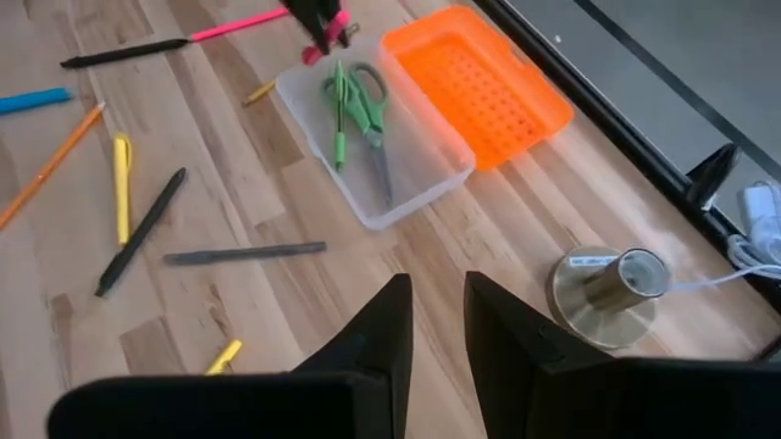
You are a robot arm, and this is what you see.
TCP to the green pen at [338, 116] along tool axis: 35.3cm
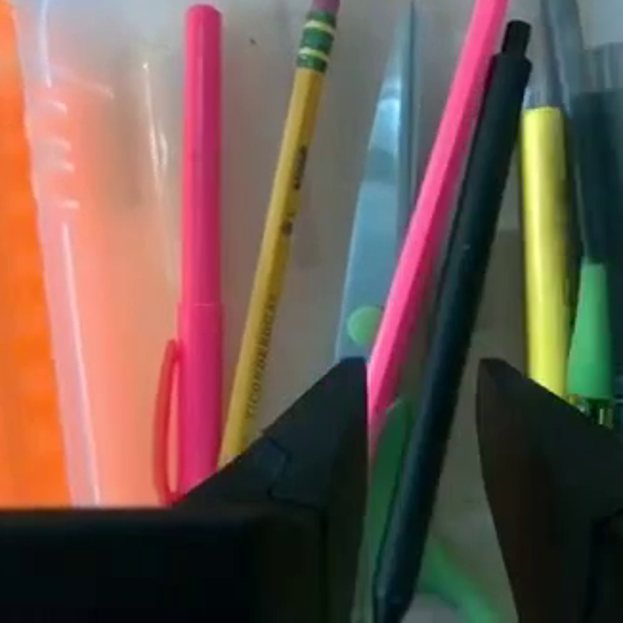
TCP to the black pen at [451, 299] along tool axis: 3.3cm
